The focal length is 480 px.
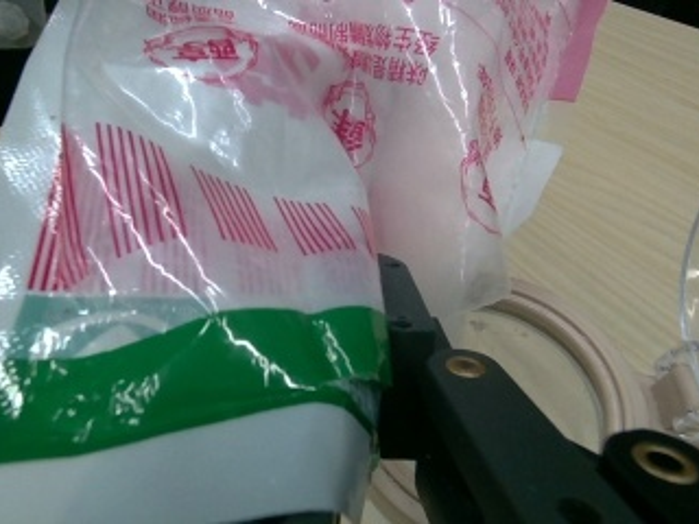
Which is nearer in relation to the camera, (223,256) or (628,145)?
(223,256)

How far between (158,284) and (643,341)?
0.247 m

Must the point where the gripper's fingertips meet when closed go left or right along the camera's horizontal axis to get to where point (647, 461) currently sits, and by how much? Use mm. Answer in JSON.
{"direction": "right", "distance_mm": 35}

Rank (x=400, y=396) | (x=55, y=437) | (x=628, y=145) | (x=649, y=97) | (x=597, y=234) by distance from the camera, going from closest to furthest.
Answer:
(x=55, y=437), (x=400, y=396), (x=597, y=234), (x=628, y=145), (x=649, y=97)

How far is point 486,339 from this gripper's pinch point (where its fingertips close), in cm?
15.1

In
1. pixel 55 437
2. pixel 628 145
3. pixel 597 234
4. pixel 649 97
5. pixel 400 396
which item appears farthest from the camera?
pixel 649 97

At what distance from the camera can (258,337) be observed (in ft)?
0.207

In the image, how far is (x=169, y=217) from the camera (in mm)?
69

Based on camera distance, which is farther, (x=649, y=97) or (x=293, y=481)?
(x=649, y=97)

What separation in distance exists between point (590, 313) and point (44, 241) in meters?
0.254

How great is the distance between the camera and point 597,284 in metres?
0.263

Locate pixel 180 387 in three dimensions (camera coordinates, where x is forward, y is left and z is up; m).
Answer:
(0.057, 0.021, -0.016)

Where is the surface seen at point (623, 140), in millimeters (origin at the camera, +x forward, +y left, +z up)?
(343, -191, 85)

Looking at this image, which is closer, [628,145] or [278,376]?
[278,376]

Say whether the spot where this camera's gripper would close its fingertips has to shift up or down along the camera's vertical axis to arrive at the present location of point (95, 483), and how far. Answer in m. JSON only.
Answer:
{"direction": "down", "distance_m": 0.018}

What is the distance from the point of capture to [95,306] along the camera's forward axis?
60mm

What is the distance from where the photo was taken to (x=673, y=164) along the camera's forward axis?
0.324 metres

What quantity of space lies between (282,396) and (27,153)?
0.173ft

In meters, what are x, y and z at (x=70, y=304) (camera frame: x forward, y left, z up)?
(0.060, 0.037, -0.006)

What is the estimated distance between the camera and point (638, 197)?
1.002ft

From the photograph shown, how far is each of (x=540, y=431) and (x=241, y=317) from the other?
0.136ft

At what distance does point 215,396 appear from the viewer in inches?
2.29

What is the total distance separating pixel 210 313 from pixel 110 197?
0.077ft

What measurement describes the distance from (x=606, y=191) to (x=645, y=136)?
71 millimetres

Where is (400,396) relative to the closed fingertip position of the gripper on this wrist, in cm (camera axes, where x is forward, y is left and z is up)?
(-3.1, -0.7, -1.6)

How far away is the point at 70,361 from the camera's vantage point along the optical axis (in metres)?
0.056

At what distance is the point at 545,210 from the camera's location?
30.2 cm
